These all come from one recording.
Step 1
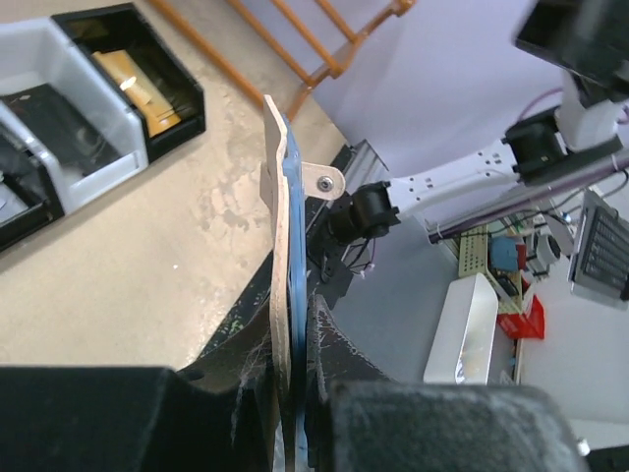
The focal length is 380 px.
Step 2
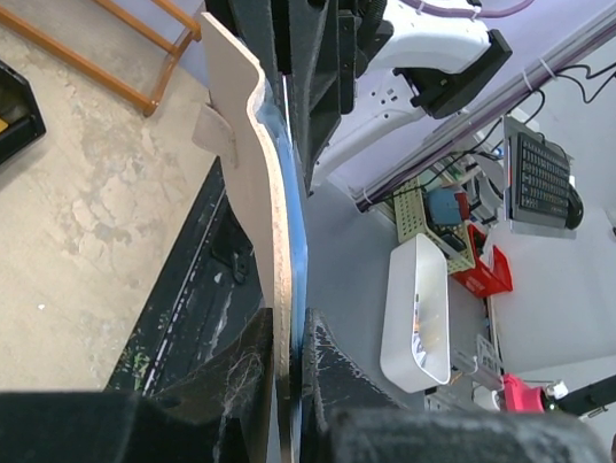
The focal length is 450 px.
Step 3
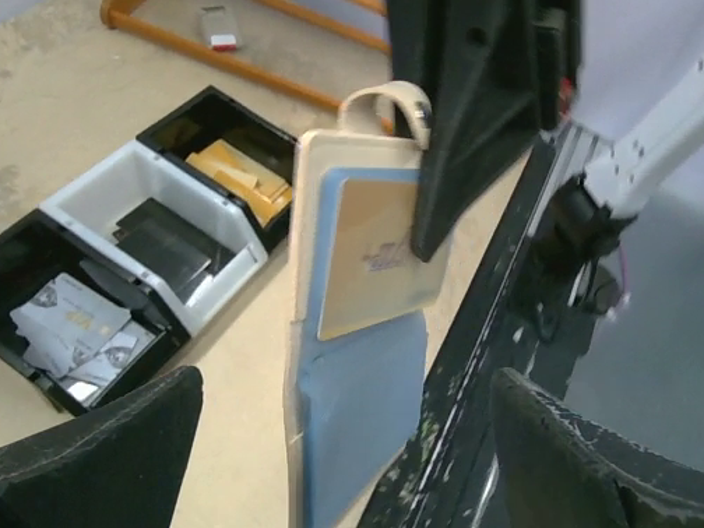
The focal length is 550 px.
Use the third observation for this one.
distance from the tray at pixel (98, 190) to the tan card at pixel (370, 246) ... 18 inches
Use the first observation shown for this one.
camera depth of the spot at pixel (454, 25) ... 28 inches
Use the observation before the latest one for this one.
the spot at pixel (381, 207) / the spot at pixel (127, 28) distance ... 26 inches
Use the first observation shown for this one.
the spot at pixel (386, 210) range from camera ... 25 inches
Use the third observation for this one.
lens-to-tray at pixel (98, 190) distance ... 22 inches
